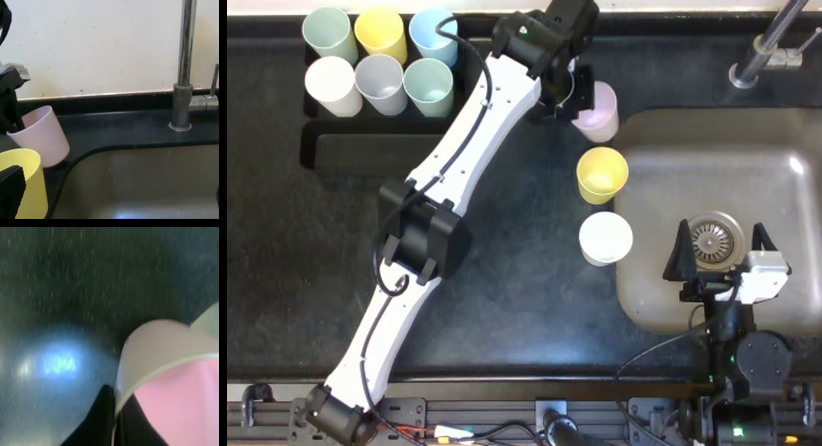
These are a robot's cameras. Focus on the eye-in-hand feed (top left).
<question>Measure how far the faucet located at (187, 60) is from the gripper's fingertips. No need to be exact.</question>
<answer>32 centimetres</answer>
